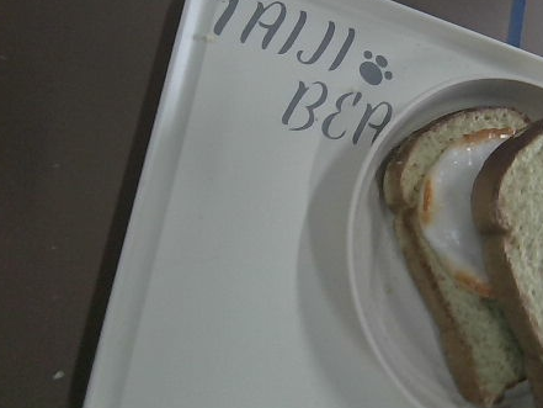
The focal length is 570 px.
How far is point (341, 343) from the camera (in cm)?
28.4
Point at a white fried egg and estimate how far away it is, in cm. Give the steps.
Pixel: (448, 229)
Edge pixels: (451, 275), (470, 134)
Apparent size = sqrt((470 - 451)^2 + (275 - 134)^2) = 142 px
Physical size ≈ 7.2 cm
Depth = focal length * physical size / apparent size = 570 * 7.2 / 142 = 28.9 cm
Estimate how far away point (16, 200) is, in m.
0.256
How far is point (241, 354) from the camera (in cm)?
26.5
